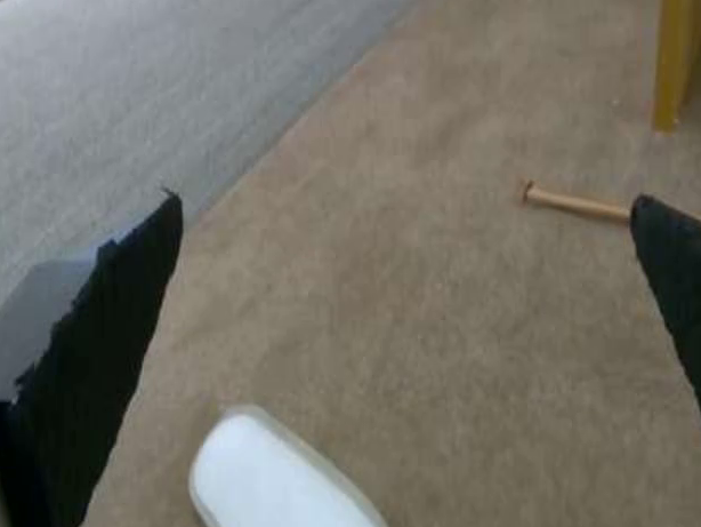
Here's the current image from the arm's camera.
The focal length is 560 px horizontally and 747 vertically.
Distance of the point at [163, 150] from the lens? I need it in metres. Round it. 1.02m
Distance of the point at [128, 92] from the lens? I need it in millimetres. 1270mm
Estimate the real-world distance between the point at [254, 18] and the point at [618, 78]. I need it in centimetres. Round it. 94cm
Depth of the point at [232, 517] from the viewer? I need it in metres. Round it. 0.46m
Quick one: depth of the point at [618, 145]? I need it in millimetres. 689mm
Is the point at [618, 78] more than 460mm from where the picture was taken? yes
